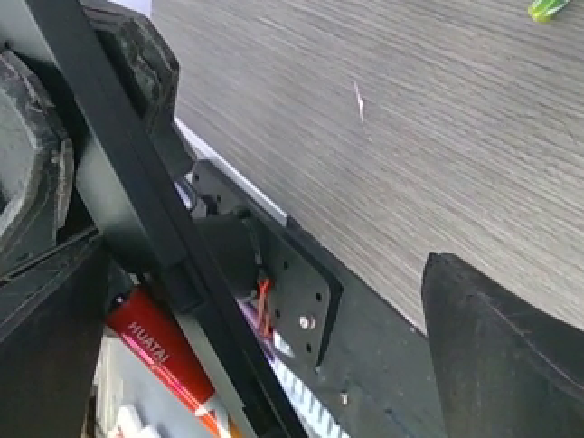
Is the spot at x=192, y=234 nearer the camera than the spot at x=293, y=236 is? Answer yes or no. Yes.
Compared with the spot at x=62, y=228, is the spot at x=413, y=38 farther from the camera? Answer yes or no. Yes.
From the camera, how far is the spot at x=474, y=212? 33.9 centimeters.
Which of these two is further from the camera: the spot at x=24, y=60, the spot at x=232, y=259? The spot at x=232, y=259.
